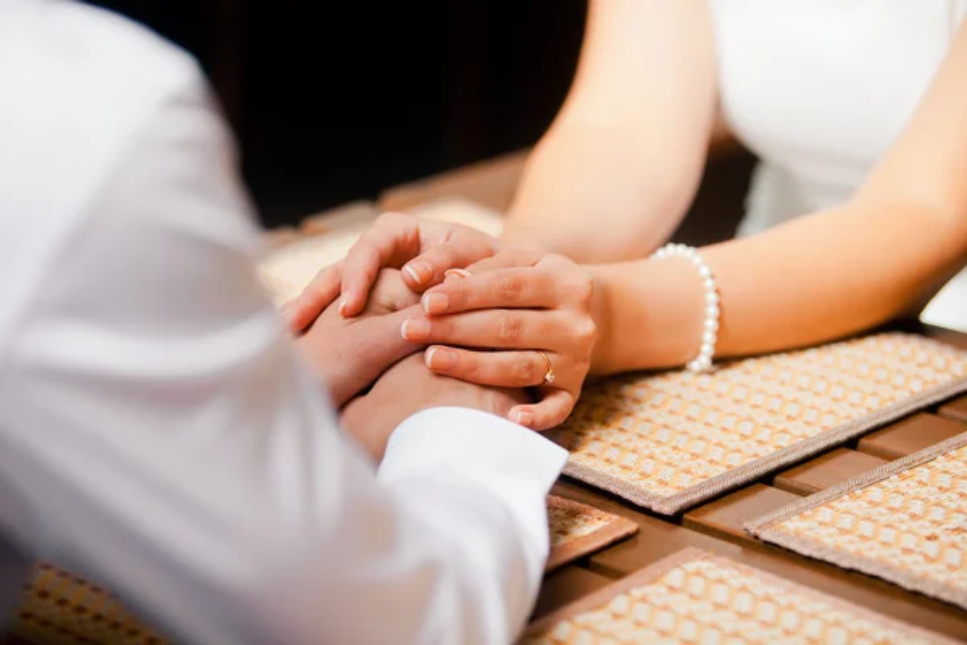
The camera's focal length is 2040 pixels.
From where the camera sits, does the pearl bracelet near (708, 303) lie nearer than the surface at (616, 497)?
no

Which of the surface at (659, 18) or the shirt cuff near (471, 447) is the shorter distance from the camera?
the shirt cuff near (471, 447)

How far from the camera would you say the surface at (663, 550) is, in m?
0.90 m

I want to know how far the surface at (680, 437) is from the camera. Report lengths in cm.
100 cm

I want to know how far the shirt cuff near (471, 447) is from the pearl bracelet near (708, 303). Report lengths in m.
0.27 m

